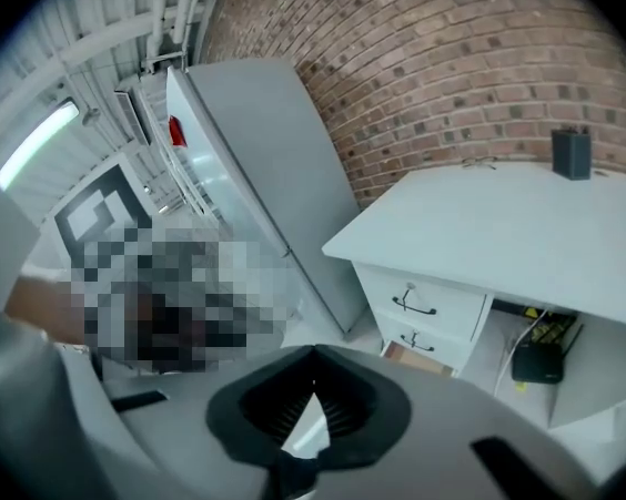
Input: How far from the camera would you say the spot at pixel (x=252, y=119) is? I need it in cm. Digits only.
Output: 51.0
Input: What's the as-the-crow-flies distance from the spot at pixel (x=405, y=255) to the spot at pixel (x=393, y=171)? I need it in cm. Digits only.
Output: 63.5
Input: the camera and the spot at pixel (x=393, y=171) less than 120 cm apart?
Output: Yes
